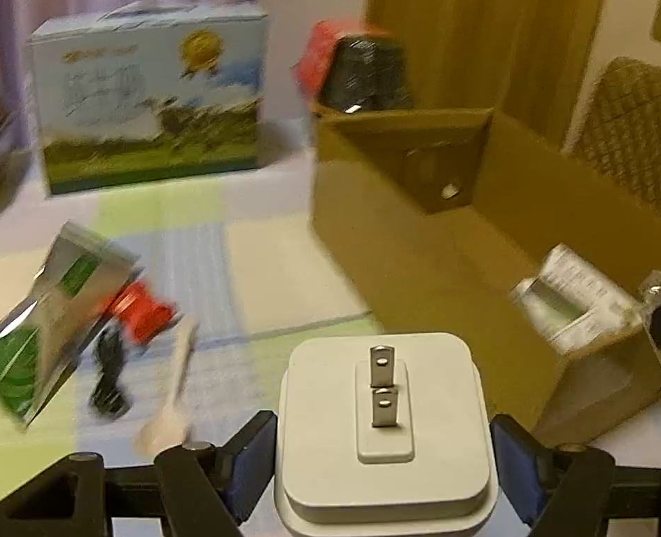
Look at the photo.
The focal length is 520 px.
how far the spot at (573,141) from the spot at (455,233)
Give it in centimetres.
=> Estimated: 58.8cm.
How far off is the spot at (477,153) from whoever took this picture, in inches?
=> Around 22.8in.
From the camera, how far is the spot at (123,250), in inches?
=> Its depth is about 20.0in.
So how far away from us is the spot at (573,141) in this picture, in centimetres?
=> Roughly 98.2cm from the viewpoint.
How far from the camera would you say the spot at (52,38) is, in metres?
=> Its depth is about 0.474m.
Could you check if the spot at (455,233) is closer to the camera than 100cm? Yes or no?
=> Yes
